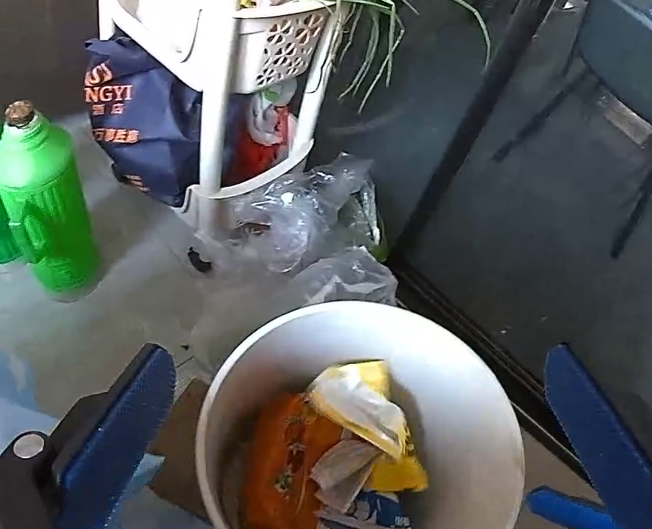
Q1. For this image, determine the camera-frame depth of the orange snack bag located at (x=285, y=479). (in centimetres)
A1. 33.5 centimetres

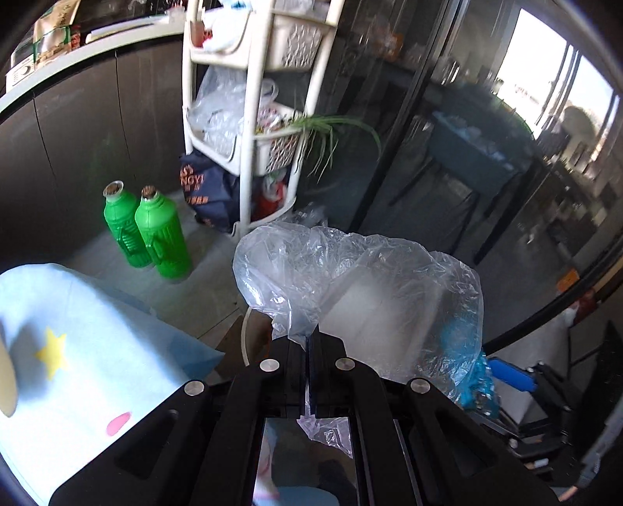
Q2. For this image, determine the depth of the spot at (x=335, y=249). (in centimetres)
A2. 15.6 centimetres

